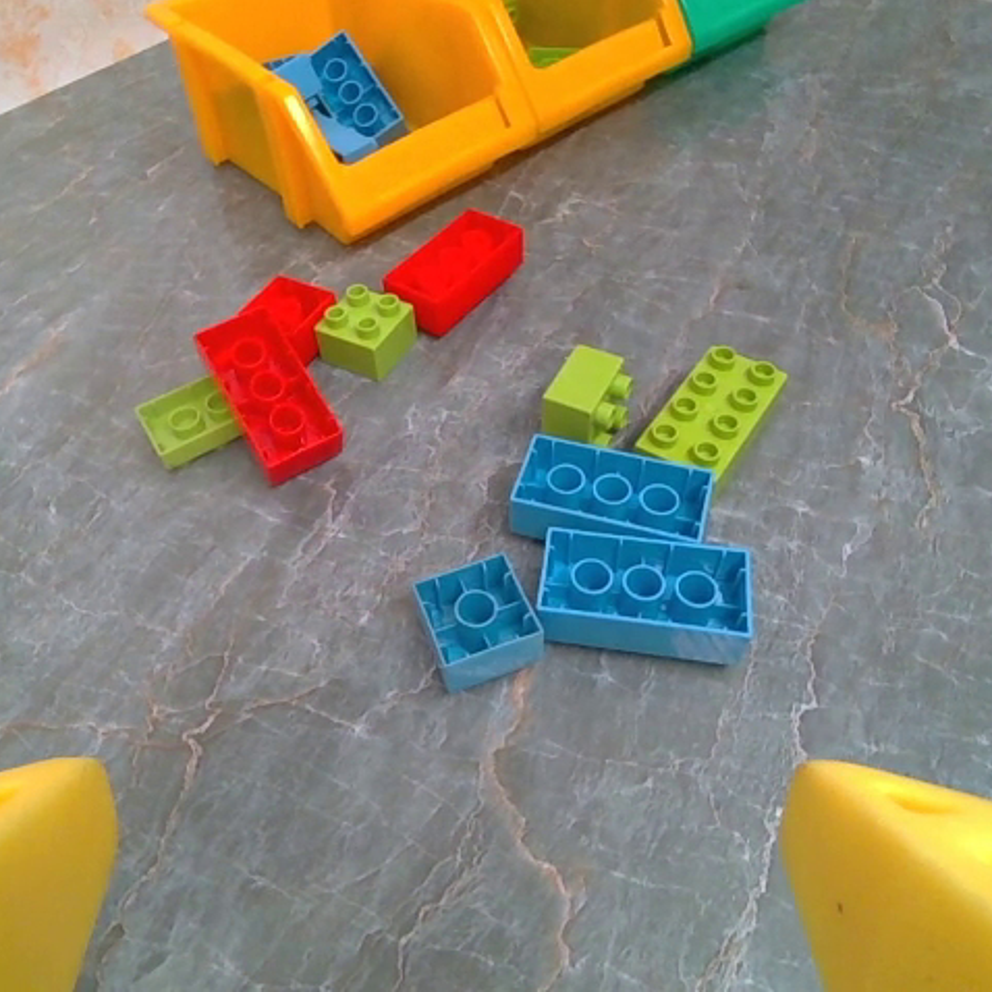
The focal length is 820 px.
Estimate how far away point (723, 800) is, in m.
0.233
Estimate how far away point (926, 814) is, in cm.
7.7
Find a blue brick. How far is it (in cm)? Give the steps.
Position in the image: (615, 592)
Opposite edges: (540, 586), (750, 607)
Apparent size = √((750 - 540)² + (607 - 586)²) = 211 px
Real size ≈ 6.4 cm
Distance from the camera = focal length × real size / apparent size = 820 × 6.4 / 211 = 24.9 cm
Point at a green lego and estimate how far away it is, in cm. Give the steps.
Position in the image: (710, 416)
Opposite edges: (679, 390), (748, 436)
Apparent size = √((748 - 679)² + (436 - 390)²) = 83 px
Real size ≈ 3.0 cm
Distance from the camera = focal length × real size / apparent size = 820 × 3.0 / 83 = 29.6 cm
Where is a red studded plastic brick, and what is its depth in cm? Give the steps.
Position in the image: (449, 277)
Opposite edges: (435, 237), (487, 296)
Apparent size = √((487 - 435)² + (296 - 237)²) = 79 px
Real size ≈ 3.7 cm
Distance from the camera = focal length × real size / apparent size = 820 × 3.7 / 79 = 38.4 cm
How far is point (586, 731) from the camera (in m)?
0.248
